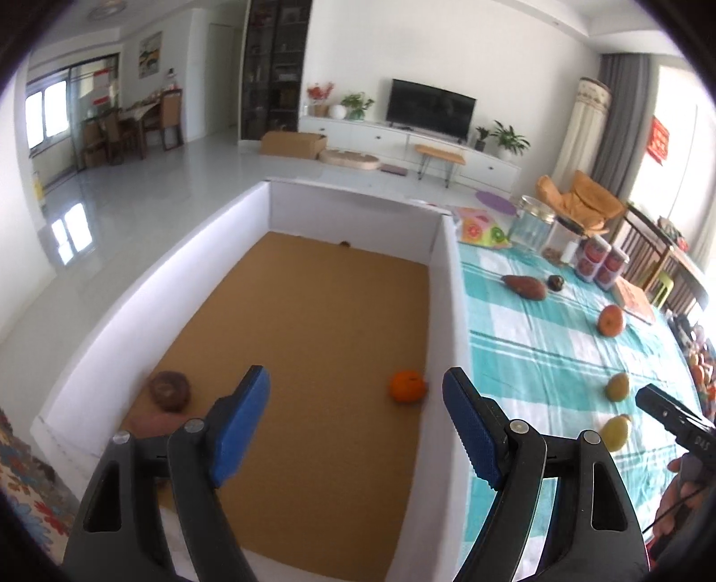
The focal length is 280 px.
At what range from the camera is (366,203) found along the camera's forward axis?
40.0 cm

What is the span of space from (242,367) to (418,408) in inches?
7.41

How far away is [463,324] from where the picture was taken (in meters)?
0.223

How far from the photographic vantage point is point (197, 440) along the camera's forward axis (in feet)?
0.205

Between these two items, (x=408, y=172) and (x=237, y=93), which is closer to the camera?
(x=408, y=172)

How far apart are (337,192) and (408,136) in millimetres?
2511

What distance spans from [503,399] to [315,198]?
0.387 metres

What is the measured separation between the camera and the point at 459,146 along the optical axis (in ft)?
7.602

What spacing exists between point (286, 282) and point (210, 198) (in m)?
1.824

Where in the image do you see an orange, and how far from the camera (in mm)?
(406,386), 256 mm

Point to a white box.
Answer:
(442, 286)

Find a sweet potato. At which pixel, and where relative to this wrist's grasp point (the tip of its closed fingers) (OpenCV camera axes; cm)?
[149,423], offset (-19.7, 8.8, 6.0)

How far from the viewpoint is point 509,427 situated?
0.070 m

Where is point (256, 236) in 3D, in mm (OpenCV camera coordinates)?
(-159, -97, 422)

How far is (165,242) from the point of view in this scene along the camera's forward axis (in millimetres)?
1326

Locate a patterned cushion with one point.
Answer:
(27,483)

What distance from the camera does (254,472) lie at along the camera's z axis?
19.3 centimetres

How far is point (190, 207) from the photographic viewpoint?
1.645m

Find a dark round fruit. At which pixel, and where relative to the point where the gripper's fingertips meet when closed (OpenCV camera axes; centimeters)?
(170, 391), offset (-17.4, 5.5, 7.7)

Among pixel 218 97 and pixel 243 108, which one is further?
pixel 218 97

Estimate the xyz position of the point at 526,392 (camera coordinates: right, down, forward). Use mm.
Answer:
(222, 124, 290)

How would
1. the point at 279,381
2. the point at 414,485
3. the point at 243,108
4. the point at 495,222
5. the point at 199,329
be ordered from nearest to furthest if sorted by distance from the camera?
1. the point at 414,485
2. the point at 279,381
3. the point at 199,329
4. the point at 495,222
5. the point at 243,108
